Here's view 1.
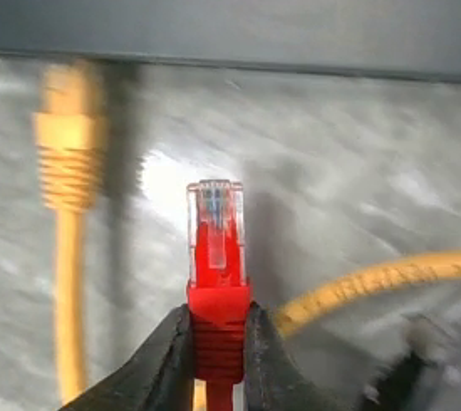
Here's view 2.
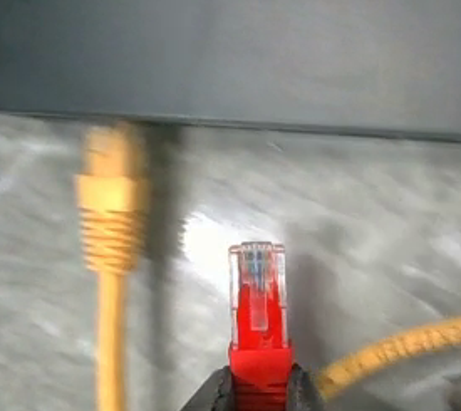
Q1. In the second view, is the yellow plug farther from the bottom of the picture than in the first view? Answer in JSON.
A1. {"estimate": "no"}

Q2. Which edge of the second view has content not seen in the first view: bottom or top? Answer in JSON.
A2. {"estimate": "top"}

